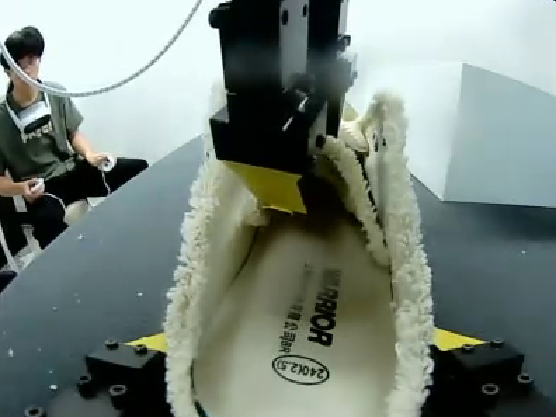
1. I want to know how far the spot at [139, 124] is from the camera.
It's roughly 1.459 meters from the lens.
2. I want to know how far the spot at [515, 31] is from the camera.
It's roughly 0.976 meters from the lens.
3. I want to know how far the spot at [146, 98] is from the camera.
It's roughly 1.400 meters from the lens.
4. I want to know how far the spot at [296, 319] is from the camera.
It's roughly 0.101 meters from the lens.
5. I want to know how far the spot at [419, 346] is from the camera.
It's roughly 0.067 meters from the lens.
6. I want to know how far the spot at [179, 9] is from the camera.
It's roughly 1.213 meters from the lens.
